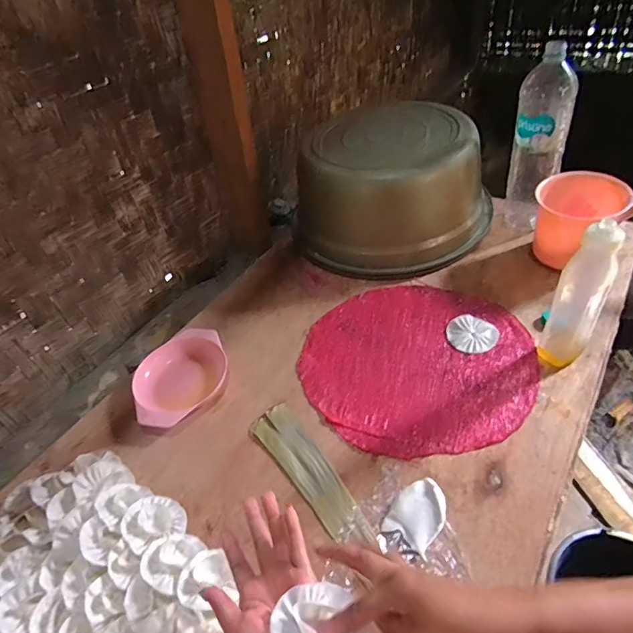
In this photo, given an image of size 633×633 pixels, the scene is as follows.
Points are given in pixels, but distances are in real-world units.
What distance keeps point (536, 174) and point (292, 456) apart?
0.64 metres

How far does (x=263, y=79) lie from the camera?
1.02 meters

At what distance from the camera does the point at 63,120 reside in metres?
0.72

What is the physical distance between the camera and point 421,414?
2.114ft

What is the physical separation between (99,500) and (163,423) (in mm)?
137

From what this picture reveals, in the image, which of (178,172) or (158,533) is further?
(178,172)

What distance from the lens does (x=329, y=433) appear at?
645 millimetres

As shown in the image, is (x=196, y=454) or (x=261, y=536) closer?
(x=261, y=536)

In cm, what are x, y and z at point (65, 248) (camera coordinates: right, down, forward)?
(-43.6, -11.8, 80.0)

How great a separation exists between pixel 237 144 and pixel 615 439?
1.54 meters

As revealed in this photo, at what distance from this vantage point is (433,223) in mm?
845

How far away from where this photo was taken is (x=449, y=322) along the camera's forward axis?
0.76 m

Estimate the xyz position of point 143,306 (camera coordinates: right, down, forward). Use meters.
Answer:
(-0.365, -0.020, 0.970)

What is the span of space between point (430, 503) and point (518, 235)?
58.9 cm

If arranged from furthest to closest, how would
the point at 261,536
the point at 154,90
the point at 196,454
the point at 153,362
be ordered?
the point at 154,90
the point at 153,362
the point at 196,454
the point at 261,536

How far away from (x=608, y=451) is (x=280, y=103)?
150.0cm

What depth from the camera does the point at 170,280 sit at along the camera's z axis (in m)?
1.02

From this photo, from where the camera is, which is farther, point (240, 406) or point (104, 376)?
point (104, 376)

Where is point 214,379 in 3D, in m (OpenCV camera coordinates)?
(-0.165, 0.103, 0.746)

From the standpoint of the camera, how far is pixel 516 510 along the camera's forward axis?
53.3cm

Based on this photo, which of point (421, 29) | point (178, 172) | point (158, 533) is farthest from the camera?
point (421, 29)

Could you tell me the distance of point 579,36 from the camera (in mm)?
1626

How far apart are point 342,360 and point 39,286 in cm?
53.5
